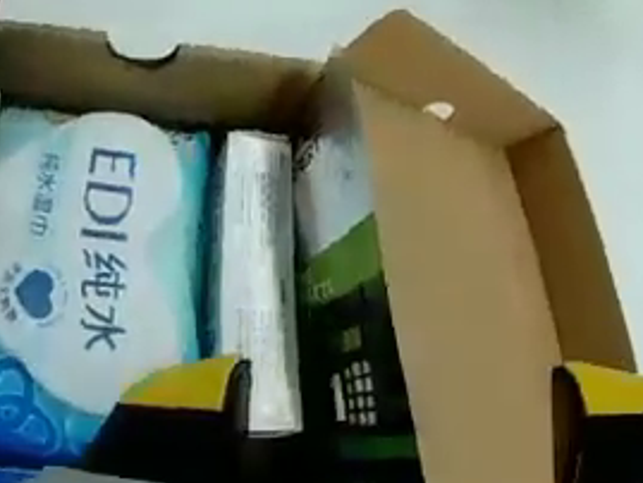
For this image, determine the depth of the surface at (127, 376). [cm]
15.3 cm
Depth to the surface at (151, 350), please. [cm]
16.0 cm
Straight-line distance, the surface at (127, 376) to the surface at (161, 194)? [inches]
2.6 in
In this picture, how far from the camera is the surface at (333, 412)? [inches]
6.3 in
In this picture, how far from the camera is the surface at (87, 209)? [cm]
16.6 cm
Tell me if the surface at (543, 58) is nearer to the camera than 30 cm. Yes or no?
no
